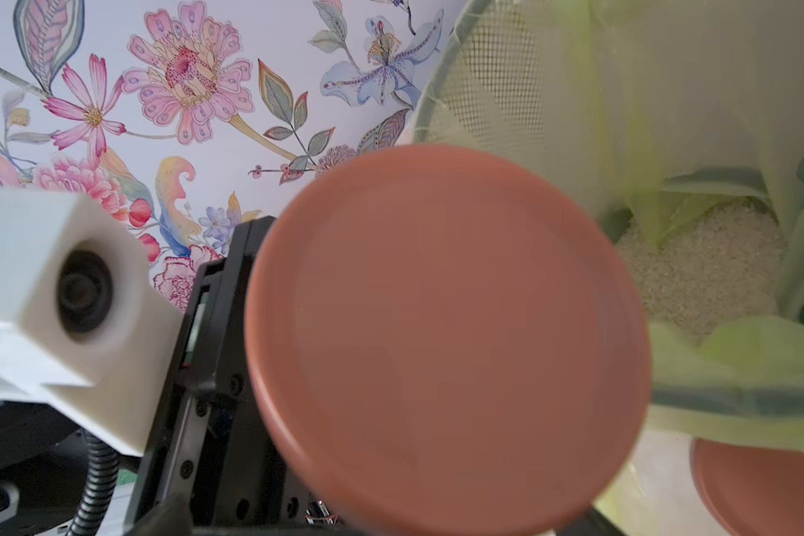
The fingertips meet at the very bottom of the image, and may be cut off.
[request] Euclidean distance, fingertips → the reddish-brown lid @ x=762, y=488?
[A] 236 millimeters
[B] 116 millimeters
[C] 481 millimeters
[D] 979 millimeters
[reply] A
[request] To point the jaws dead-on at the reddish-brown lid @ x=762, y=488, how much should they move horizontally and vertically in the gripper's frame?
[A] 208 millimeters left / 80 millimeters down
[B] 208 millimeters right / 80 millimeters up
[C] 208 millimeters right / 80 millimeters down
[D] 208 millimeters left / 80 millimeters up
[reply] C
